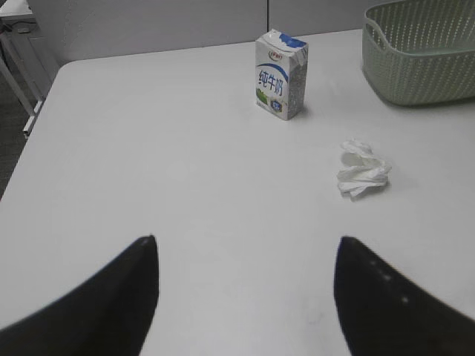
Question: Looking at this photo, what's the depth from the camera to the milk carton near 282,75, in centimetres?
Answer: 46.4 cm

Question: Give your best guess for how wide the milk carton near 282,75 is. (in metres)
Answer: 0.069 m

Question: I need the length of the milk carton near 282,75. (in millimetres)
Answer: 113 mm

